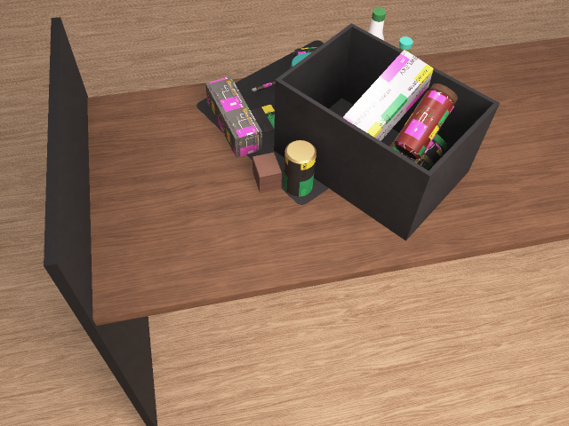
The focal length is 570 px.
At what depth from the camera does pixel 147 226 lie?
3.987 feet

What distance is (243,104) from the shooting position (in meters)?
1.343

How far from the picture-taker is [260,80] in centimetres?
149.1

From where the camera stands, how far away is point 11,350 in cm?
187.2

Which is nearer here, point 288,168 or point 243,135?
point 288,168

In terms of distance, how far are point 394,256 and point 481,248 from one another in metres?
0.191

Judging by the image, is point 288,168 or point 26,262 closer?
point 288,168

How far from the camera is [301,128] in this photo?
3.979ft

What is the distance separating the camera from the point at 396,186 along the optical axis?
43.92 inches

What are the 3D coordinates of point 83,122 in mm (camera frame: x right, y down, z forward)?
(-472, -213, 1324)

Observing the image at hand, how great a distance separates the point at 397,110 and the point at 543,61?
0.705 m

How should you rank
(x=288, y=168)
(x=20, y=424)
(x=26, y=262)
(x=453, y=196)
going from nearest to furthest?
(x=288, y=168)
(x=453, y=196)
(x=20, y=424)
(x=26, y=262)

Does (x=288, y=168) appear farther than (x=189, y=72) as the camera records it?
No

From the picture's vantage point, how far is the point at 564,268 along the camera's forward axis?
2.109 meters

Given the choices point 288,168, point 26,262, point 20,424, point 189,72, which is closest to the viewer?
point 288,168

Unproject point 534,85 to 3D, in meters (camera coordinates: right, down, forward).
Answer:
(0.668, -0.340, 1.508)

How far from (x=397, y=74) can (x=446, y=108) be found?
0.389 ft

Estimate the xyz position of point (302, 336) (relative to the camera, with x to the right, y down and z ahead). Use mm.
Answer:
(62, 423, 1925)

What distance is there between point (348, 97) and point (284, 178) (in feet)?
1.060

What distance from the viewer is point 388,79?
1.125 meters

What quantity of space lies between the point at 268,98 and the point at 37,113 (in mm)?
1493

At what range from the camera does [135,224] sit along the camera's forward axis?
1.217m

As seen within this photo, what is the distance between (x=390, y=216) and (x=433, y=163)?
141 mm
